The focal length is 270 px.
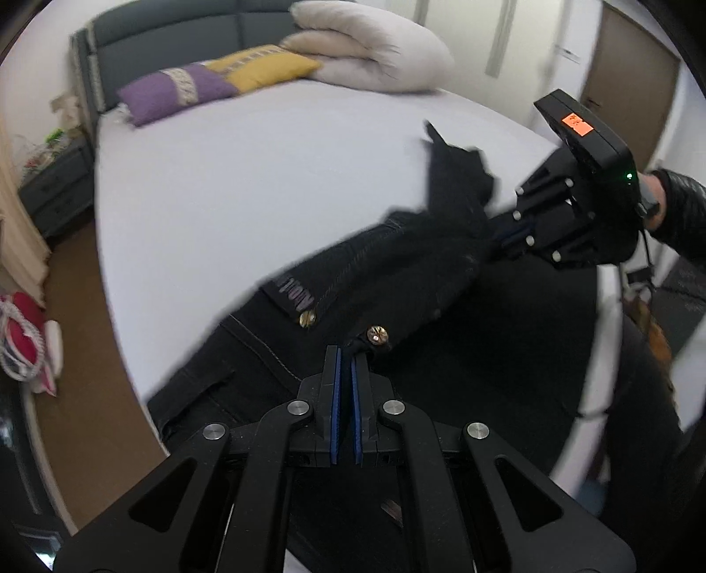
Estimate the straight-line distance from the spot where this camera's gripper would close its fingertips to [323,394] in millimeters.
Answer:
50

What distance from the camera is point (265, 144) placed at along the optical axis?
47.1cm

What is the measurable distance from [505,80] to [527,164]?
5.683ft

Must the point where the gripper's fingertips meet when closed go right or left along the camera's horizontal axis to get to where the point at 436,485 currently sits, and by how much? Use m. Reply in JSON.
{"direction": "right", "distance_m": 0.019}

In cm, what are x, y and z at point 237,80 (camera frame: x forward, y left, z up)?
(80.4, 45.0, 83.4)

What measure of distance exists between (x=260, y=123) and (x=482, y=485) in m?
0.715

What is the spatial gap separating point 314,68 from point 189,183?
1.027 m

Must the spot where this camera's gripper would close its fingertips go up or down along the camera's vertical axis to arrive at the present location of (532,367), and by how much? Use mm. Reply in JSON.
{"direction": "down", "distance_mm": 34}

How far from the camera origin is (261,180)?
38.1cm

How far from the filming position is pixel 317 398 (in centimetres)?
8.0

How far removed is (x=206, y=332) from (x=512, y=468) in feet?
0.788

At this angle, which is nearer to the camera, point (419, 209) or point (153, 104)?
point (419, 209)

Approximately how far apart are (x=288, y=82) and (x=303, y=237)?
1.112 meters

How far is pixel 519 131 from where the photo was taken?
99.7 cm

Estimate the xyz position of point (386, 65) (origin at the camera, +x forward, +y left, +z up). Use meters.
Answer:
(0.785, -0.146, 0.851)

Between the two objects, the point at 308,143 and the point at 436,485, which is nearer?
the point at 436,485

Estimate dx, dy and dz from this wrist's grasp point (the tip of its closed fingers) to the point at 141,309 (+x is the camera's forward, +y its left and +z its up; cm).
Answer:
(9.0, 21.1, 1.2)

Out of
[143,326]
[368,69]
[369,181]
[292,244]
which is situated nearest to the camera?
[143,326]

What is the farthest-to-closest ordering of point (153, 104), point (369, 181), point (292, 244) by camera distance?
1. point (153, 104)
2. point (369, 181)
3. point (292, 244)

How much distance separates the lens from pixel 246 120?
56.7cm

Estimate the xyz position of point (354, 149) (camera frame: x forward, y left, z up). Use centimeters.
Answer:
(48.5, -1.2, 26.8)

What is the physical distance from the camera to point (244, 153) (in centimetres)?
44.0

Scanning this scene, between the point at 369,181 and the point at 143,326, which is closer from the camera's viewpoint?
the point at 143,326

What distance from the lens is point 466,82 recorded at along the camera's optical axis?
5.263 ft

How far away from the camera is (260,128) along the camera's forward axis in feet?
1.754

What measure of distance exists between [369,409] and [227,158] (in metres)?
0.500

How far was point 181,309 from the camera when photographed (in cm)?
22.9
